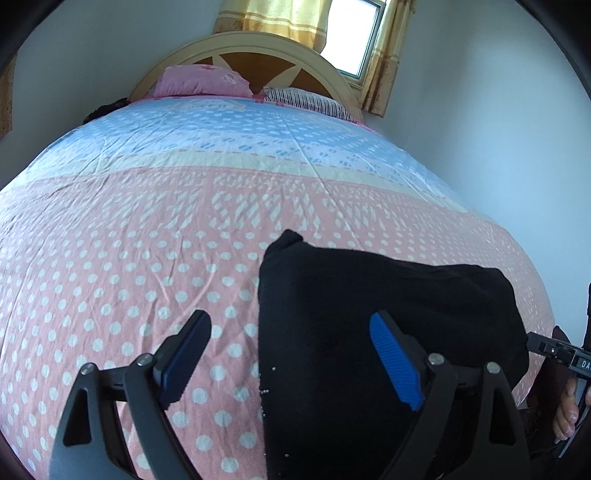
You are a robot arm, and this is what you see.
[request] How much farther from the camera is the striped pillow at <306, 101> than the bed at <129, 240>?
[reply] 1031 millimetres
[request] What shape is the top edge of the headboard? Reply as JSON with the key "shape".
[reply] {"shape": "curved arch"}
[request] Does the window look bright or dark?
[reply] Very bright, nearly white
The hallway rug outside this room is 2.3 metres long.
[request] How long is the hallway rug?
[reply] 2.3 metres
[request] What is the distance between the camera and the surface at <143, 171>?
[reply] 267 millimetres
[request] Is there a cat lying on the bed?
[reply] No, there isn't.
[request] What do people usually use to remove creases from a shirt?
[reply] An iron
